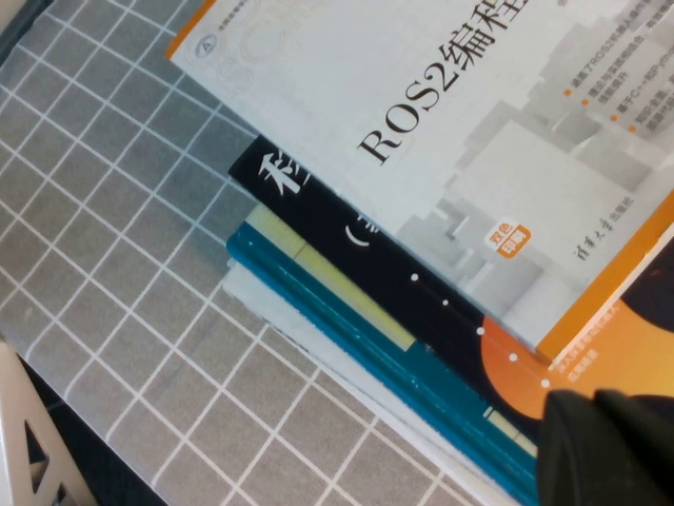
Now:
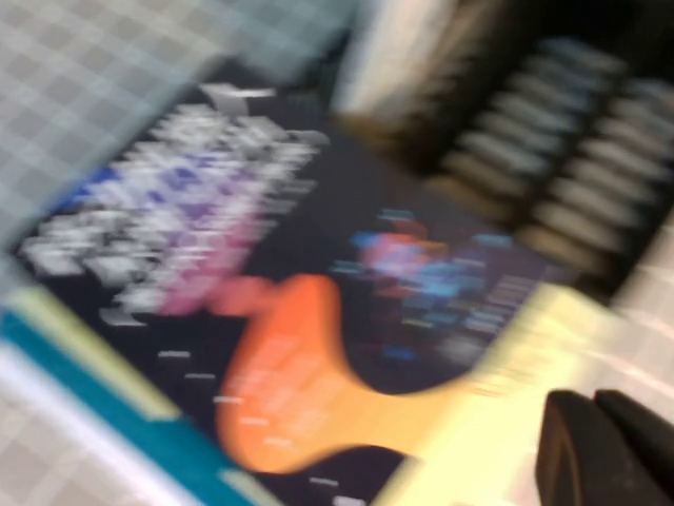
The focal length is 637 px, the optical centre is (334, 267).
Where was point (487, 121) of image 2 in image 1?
out of view
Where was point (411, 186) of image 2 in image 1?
out of view
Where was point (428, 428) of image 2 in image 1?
out of view
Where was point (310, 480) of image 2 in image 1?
hidden
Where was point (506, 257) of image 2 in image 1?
out of view
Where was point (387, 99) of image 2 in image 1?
out of view
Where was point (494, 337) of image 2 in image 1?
out of view
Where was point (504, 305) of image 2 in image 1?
out of view
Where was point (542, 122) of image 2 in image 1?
out of view
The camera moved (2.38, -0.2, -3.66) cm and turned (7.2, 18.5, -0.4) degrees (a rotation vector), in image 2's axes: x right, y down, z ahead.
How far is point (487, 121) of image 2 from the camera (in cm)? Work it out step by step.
Match in image 1: out of view, so can't triangulate
Depth ≈ 43.6 cm
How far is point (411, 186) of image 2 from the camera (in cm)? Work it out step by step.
Match in image 1: out of view, so can't triangulate
Depth ≈ 35.6 cm
